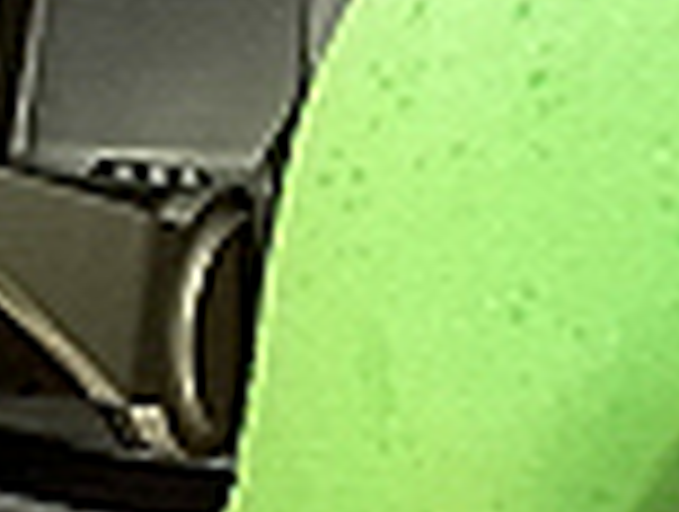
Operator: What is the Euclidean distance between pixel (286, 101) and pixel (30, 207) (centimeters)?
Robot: Close to 17 cm.
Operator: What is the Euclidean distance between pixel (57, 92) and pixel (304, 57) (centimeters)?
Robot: Close to 15 cm.
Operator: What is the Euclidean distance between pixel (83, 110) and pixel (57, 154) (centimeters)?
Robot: Close to 3 cm.
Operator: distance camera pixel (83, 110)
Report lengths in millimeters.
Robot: The camera is 469 mm from pixel (83, 110).
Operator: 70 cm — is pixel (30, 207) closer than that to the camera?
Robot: yes
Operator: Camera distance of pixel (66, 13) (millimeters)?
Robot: 478 mm, roughly.
